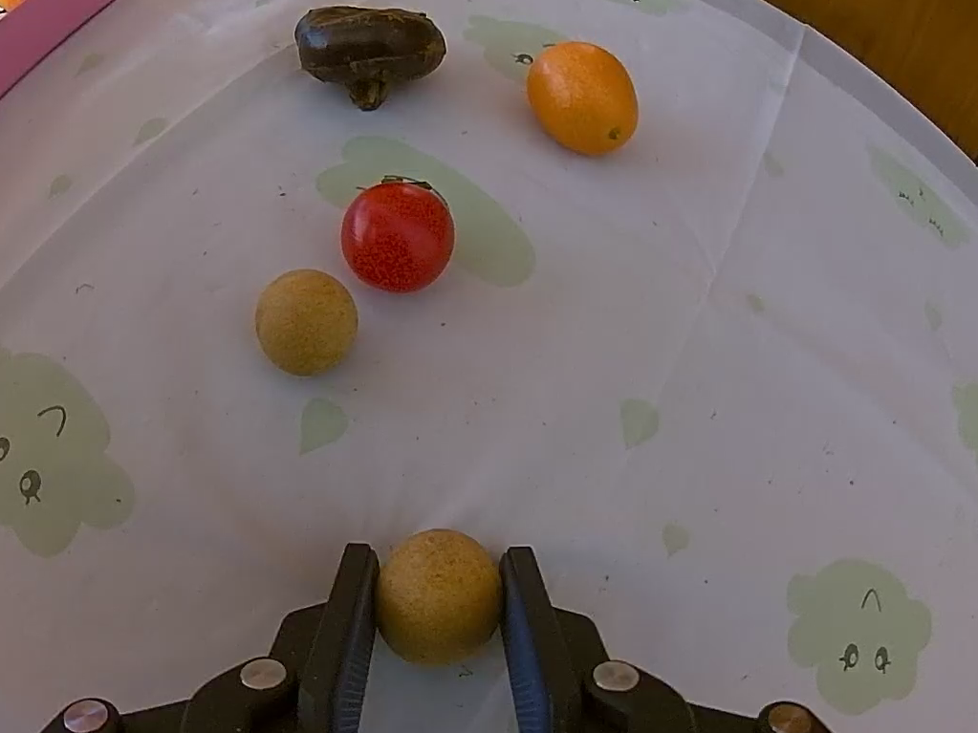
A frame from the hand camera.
Input: Jaw opening for the tomato in centimeters?
Output: ~2.7 centimeters
Input: Can you estimate how far the tomato at (x=399, y=234) is from the dark fruit at (x=370, y=44) in centimeters?
Output: ~7.0 centimeters
Input: I want the one farther from the camera, the tan ball-like fruit at (x=439, y=607) or the tomato.
Output: the tomato
